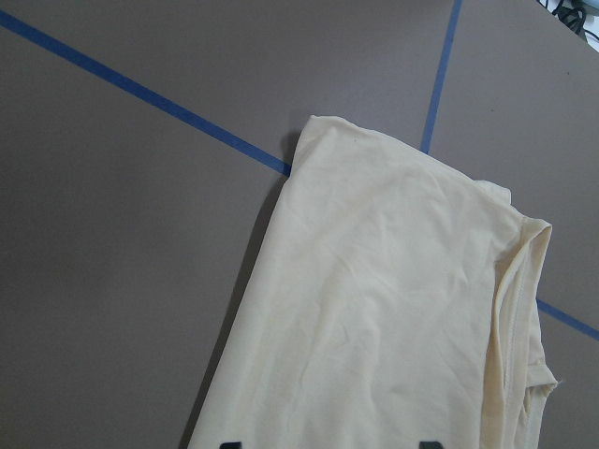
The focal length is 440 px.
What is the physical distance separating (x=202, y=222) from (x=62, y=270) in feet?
0.300

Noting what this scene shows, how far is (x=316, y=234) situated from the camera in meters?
0.339

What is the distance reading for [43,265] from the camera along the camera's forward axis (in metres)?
0.258

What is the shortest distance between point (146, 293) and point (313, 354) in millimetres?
124

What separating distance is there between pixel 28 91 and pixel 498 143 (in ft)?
1.400

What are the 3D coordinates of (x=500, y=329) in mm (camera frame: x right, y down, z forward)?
(181, 93, 393)

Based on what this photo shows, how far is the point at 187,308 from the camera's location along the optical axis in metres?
0.287

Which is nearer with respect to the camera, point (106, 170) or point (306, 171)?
point (106, 170)

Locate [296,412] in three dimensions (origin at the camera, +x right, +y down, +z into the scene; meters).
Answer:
(-0.003, 0.127, 0.298)

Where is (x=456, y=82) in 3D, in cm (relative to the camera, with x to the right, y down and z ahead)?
(16.4, -15.2, 45.7)

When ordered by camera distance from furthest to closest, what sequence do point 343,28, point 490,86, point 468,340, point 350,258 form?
point 490,86 > point 343,28 > point 468,340 > point 350,258

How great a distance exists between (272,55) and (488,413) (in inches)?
13.81

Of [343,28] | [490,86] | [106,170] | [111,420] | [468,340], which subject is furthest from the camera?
[490,86]

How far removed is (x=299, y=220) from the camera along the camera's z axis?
33.5 cm

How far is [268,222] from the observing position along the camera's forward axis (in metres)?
0.327

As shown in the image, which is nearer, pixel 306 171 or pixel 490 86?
pixel 306 171

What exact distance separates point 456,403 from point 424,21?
378 mm

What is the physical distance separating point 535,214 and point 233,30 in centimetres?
35.3

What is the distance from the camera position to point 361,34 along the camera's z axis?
416 millimetres

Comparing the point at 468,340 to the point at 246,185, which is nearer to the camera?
the point at 246,185

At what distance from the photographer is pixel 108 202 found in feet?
0.924

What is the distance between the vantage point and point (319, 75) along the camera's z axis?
0.382m

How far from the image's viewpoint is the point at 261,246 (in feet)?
1.040
